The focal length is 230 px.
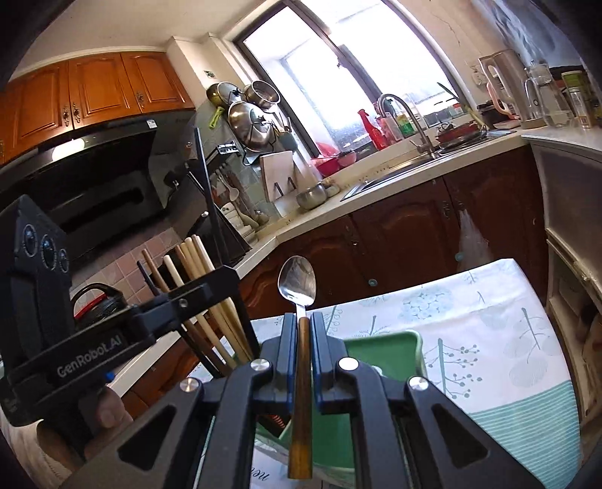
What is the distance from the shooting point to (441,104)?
1034 millimetres

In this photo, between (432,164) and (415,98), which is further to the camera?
(415,98)

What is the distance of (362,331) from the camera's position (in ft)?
1.209

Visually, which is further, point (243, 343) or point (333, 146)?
point (333, 146)

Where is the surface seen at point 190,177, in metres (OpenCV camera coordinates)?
(-0.495, -0.363, 0.891)

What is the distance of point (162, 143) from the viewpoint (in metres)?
1.146

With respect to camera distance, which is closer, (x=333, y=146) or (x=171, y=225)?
(x=171, y=225)

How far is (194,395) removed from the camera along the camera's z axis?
6.4 cm

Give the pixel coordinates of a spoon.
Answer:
[299, 297]

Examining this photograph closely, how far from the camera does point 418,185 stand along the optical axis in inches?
29.44

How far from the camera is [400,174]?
0.891 metres

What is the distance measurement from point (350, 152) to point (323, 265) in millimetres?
817

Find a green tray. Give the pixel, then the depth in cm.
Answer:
[395, 346], 10.1 cm

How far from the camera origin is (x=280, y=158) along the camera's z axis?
3.953 ft

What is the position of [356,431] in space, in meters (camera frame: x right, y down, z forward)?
(0.016, 0.052, 0.055)

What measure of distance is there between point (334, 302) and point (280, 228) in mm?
487

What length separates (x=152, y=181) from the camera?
1115 mm

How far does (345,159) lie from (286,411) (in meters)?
1.521

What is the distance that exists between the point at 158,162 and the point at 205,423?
5.256 feet
